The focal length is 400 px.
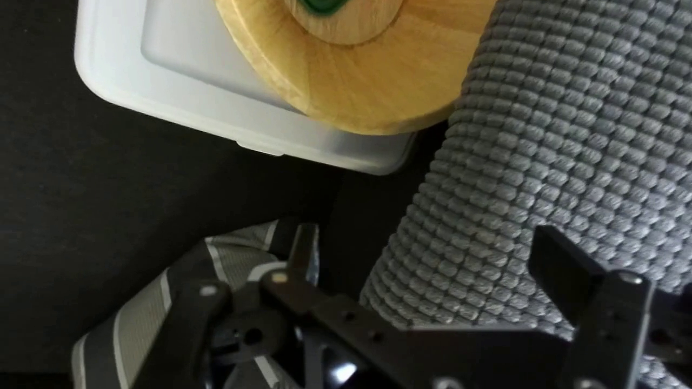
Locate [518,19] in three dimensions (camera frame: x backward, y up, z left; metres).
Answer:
(-0.259, 0.115, -0.111)

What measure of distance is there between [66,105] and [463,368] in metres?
0.613

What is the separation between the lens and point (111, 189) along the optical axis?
584mm

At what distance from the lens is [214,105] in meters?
0.453

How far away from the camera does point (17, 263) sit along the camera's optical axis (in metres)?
0.583

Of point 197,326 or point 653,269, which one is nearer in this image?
point 197,326

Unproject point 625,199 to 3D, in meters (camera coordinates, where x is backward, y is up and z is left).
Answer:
(-0.226, -0.002, -0.158)

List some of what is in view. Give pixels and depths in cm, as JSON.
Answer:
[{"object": "bowl", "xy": [373, 81], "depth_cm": 42.2}]

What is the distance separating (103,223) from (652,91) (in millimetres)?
668

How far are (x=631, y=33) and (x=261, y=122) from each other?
36.7 cm

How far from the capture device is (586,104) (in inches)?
9.16

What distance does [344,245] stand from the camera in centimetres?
65.7

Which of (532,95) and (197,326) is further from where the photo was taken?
(532,95)

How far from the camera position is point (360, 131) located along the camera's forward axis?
0.364 metres

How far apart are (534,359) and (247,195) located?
0.612 meters

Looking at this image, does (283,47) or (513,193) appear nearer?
(513,193)

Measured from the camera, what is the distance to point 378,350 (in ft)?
0.260

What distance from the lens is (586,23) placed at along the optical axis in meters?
0.234
